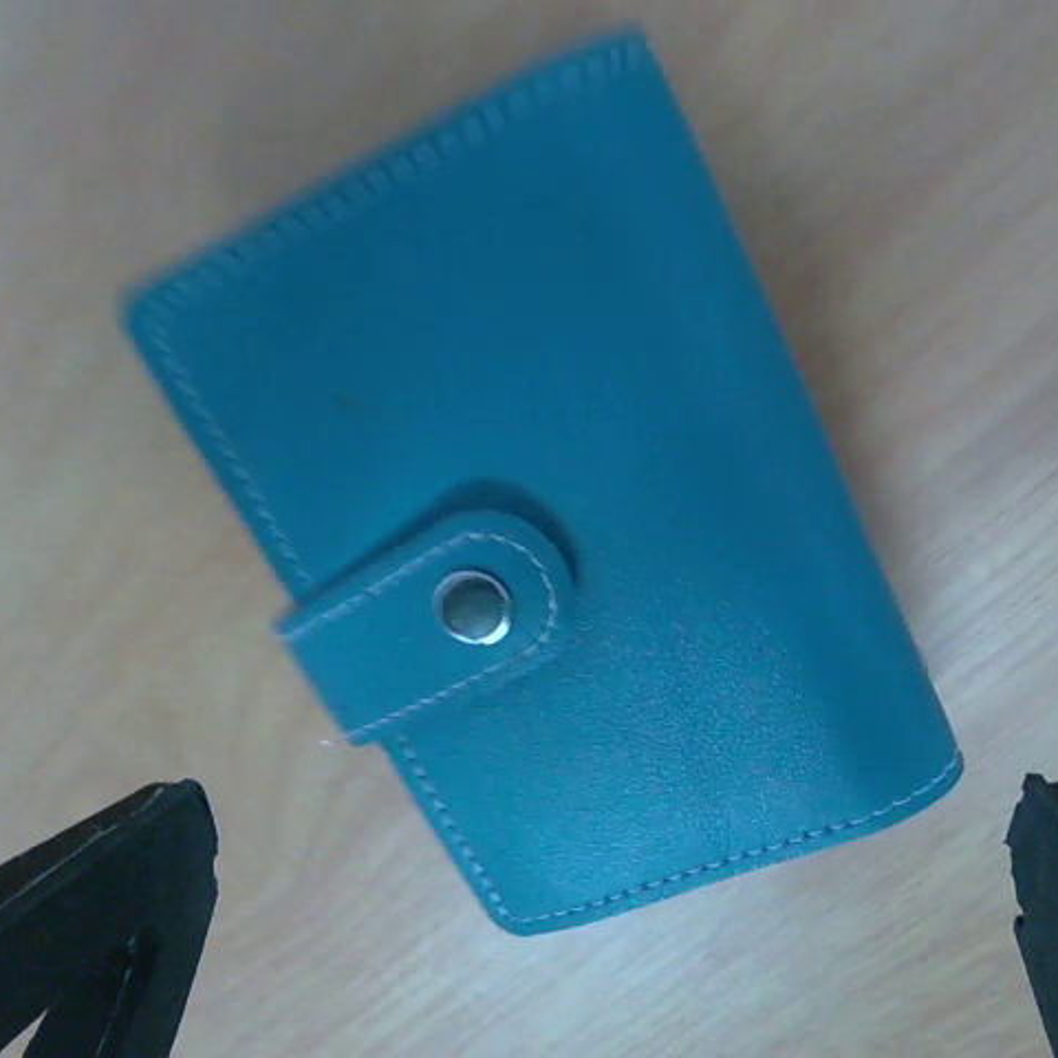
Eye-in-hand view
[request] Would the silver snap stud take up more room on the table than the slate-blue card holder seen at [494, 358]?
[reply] no
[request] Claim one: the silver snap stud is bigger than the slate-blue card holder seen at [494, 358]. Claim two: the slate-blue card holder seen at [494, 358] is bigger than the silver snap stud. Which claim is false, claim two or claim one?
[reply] claim one
